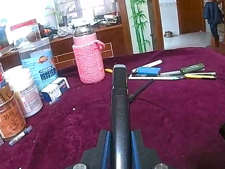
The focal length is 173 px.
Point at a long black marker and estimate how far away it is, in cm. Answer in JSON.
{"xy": [119, 107], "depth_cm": 12.9}
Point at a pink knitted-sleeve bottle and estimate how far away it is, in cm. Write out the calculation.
Location: (87, 60)
Edge pixels: (88, 26), (88, 84)
Size in pixels = 84 − 26 = 58 px
Actual size ≈ 16.6 cm
Depth = focal length × actual size ÷ size in pixels = 173 × 16.6 ÷ 58 = 49.5 cm
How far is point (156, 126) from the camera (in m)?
0.29
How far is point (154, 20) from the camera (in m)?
1.23
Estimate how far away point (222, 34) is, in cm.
292.3
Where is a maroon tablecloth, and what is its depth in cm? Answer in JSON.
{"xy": [184, 107], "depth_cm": 32.6}
